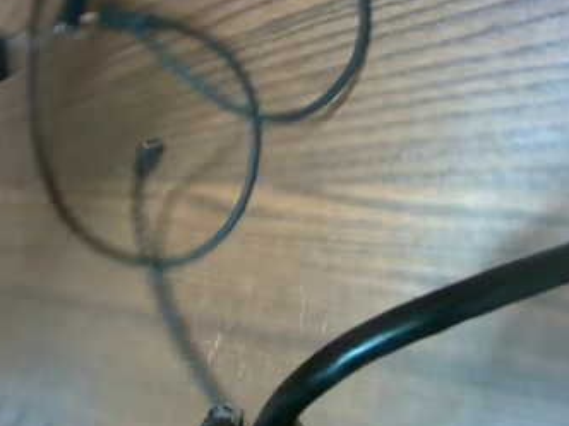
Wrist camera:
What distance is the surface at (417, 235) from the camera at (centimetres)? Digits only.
24.2
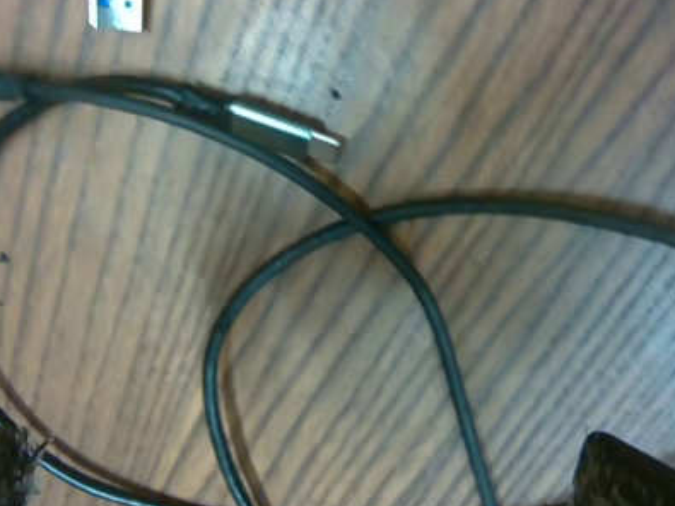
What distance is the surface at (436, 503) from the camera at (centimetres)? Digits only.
17.0
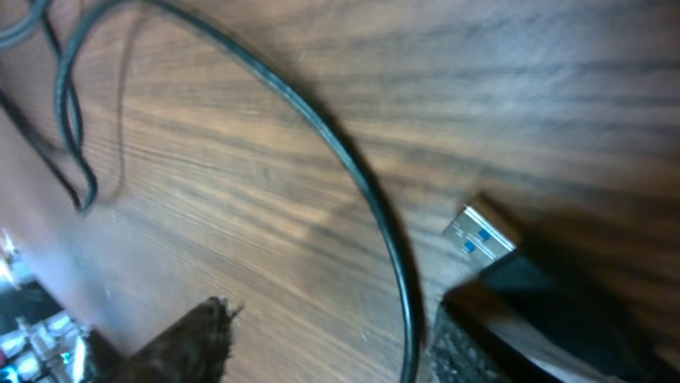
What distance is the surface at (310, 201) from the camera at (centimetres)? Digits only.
10.8
